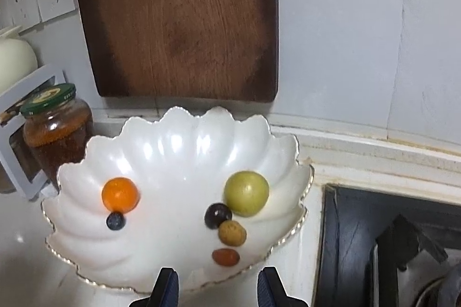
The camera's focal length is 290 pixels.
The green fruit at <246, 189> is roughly 0.05 m across.
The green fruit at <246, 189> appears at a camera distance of 0.29 m.
